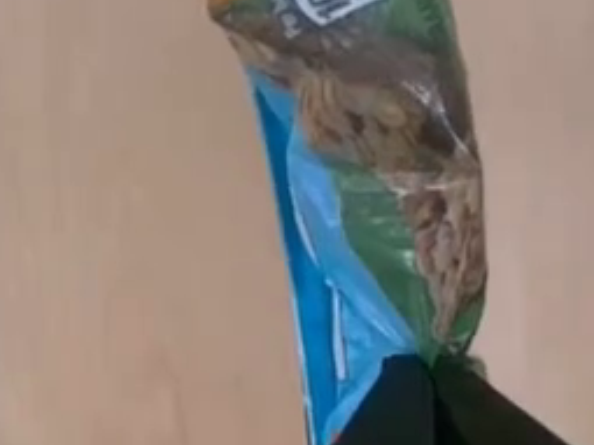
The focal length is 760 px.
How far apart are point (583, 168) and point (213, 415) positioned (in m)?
0.115

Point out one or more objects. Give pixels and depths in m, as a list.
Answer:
- blue-green-orange foil granola bar [357, 117]: 0.097 m

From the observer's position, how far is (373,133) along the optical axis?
0.097 meters

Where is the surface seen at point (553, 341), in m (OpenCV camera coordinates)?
(0.066, 0.030, 0.187)

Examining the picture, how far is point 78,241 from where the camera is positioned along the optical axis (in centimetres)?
18.7

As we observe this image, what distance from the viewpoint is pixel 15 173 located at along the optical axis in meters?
0.182

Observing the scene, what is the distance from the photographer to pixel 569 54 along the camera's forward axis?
16.2 cm

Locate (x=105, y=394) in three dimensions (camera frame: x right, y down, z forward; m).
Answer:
(-0.051, 0.047, 0.203)

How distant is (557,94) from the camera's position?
0.165 metres

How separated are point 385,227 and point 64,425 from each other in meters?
0.145

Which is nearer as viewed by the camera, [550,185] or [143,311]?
[550,185]

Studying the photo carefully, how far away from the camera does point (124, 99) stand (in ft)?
0.570

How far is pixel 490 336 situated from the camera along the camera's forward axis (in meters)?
0.188

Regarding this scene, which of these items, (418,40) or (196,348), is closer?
(418,40)

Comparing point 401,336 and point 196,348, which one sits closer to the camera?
point 401,336

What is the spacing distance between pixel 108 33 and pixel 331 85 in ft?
0.292

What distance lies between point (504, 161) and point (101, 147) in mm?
93

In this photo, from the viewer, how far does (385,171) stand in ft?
0.318
